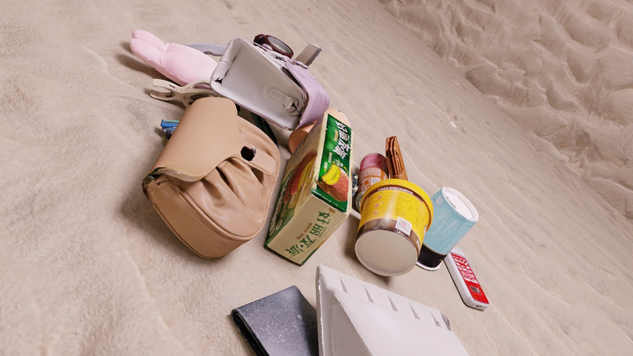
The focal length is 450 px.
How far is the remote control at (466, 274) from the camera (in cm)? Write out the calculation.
Edge pixels: (452, 249), (483, 310)
True span parallel to the image plane ≈ 12.5 cm
Apparent span = √((483 − 452)² + (310 − 249)²) = 68 px
Depth = focal length × true span ÷ apparent span = 450 × 12.5 ÷ 68 = 82.7 cm
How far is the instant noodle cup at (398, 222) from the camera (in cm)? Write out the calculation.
Edge pixels: (393, 178), (393, 276)
True span parallel to the image plane ≈ 15.2 cm
Apparent span = 276 − 178 = 98 px
Depth = focal length × true span ÷ apparent span = 450 × 15.2 ÷ 98 = 69.8 cm
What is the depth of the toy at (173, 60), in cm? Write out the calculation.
Edge pixels: (129, 45), (211, 75)
True span parallel to the image plane ≈ 14.5 cm
Apparent span = √((211 − 129)² + (75 − 45)²) = 87 px
Depth = focal length × true span ÷ apparent span = 450 × 14.5 ÷ 87 = 75.0 cm
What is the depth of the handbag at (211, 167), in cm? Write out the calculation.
Edge pixels: (171, 136), (264, 225)
True span parallel to the image plane ≈ 15.9 cm
Apparent span = √((264 − 171)² + (225 − 136)²) = 129 px
Depth = focal length × true span ÷ apparent span = 450 × 15.9 ÷ 129 = 55.5 cm
